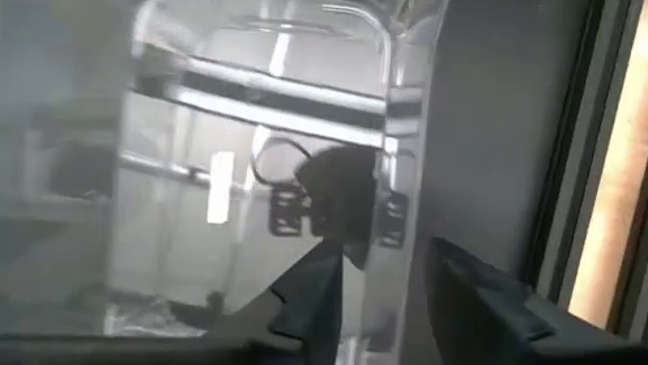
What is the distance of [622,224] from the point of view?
23.3 centimetres

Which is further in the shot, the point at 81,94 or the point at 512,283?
the point at 81,94

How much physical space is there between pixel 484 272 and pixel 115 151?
225mm

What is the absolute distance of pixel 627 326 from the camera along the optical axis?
0.230 meters

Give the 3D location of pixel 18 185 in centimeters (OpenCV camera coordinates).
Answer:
(-17.5, 0.1, 25.1)

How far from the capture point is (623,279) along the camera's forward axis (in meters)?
0.234

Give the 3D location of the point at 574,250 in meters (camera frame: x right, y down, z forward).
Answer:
(0.136, 0.037, 0.222)

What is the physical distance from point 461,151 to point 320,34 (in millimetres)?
104

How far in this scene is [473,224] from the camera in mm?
241

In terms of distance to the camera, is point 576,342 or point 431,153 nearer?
point 576,342

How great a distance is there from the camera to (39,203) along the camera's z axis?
0.822 feet

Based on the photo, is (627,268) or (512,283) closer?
(512,283)

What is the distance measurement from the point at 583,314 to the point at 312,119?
190 millimetres

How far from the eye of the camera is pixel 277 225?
23.9 centimetres

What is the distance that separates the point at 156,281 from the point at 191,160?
0.237 ft

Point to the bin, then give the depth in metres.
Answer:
(252,161), 0.239 metres

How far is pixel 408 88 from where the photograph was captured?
23.8 centimetres

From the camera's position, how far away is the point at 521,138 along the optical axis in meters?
0.240
